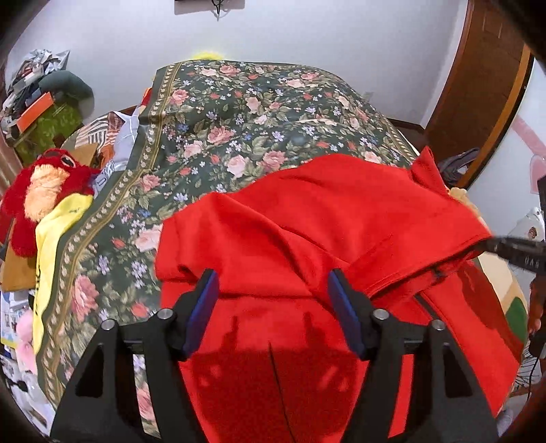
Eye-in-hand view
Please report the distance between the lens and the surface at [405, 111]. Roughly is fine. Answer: approximately 62 in
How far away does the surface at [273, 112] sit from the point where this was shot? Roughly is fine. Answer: approximately 19 in
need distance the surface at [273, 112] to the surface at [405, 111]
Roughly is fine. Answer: approximately 75 in
